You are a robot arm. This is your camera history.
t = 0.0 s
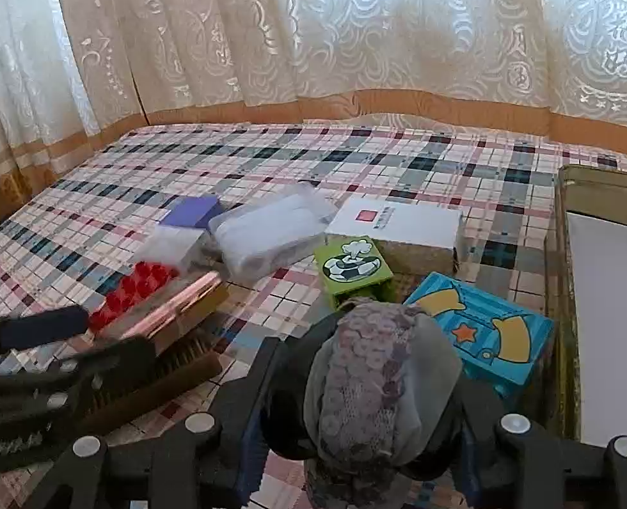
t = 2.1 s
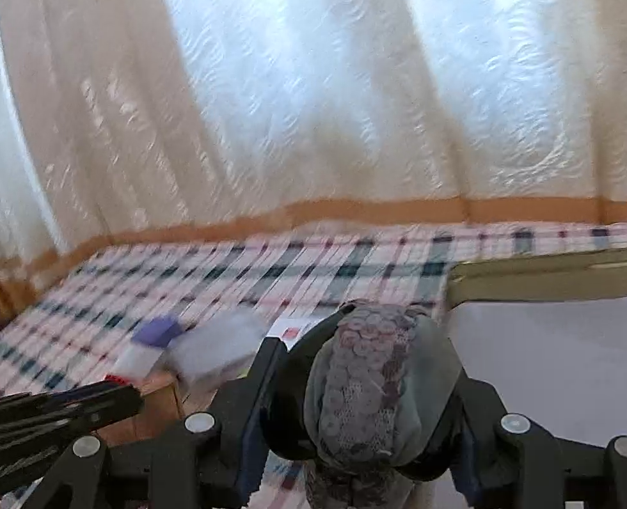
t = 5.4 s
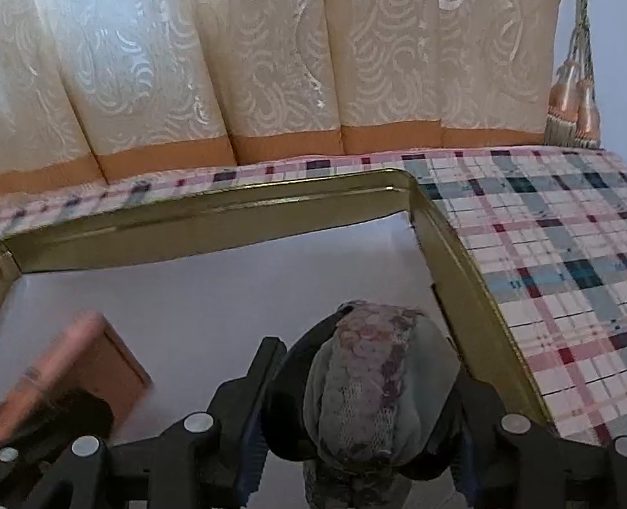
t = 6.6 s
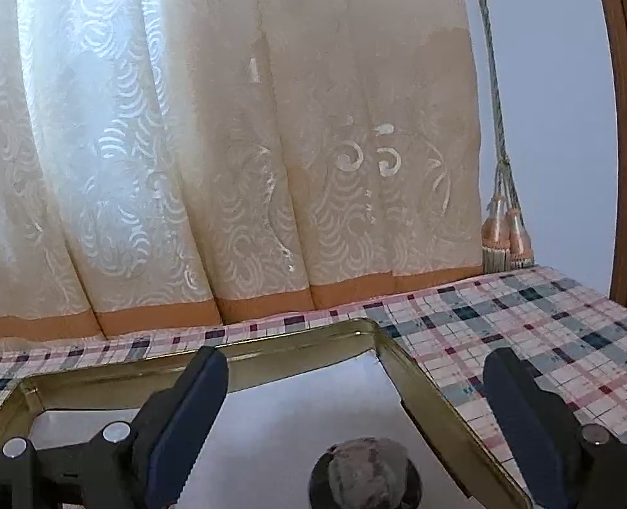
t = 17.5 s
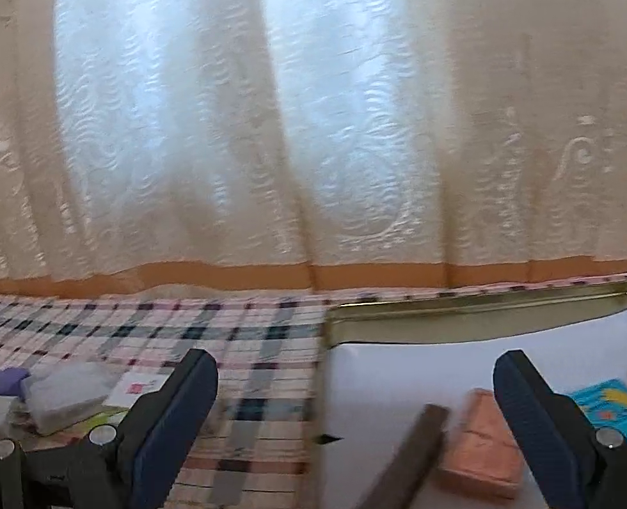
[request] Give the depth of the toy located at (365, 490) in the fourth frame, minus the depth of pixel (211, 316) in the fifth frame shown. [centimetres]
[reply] -26.7 centimetres
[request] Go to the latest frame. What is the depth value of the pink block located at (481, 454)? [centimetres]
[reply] 17.1 centimetres
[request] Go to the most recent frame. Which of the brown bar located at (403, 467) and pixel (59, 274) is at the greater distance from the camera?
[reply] pixel (59, 274)
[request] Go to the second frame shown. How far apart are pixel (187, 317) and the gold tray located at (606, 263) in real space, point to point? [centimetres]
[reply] 38.5 centimetres
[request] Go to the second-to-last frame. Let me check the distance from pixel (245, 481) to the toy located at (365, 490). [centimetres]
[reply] 9.6 centimetres
